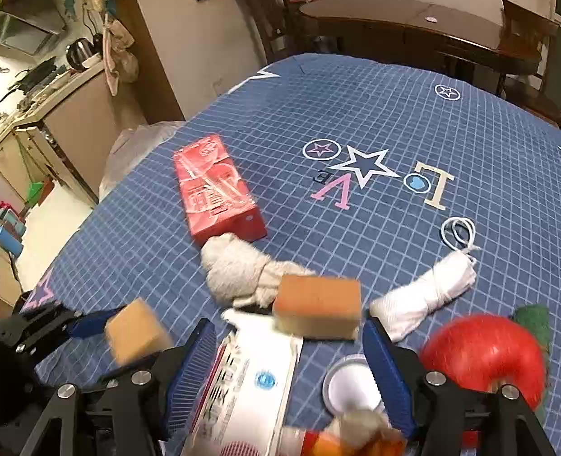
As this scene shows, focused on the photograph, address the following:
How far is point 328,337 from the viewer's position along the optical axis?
165 millimetres

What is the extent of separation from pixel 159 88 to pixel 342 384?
146.7 centimetres

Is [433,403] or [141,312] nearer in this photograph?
[433,403]

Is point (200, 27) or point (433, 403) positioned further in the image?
point (200, 27)

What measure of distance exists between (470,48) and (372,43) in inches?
13.23

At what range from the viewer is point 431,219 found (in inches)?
8.47

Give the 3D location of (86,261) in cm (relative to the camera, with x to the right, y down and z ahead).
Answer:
(-22.7, 3.4, 26.2)

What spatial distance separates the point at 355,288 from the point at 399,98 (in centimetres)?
31.9

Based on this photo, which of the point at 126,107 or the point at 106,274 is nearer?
the point at 106,274

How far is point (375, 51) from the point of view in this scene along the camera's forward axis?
0.768m

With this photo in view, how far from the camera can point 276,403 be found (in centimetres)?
13.2

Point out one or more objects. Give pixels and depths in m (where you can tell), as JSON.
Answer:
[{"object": "white medicine box", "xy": [244, 412], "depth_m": 0.129}, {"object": "small white lid", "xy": [350, 388], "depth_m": 0.147}, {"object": "red apple", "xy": [486, 356], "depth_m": 0.097}, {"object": "green scrap", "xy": [533, 320]}]

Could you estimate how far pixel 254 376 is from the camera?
0.144m

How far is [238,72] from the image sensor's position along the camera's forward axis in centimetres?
152.3

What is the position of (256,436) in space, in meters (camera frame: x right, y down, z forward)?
(-0.014, 0.113, 0.118)

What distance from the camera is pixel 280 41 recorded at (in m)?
1.538

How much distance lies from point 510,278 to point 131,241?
36.4cm

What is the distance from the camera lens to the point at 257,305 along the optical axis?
0.596 feet
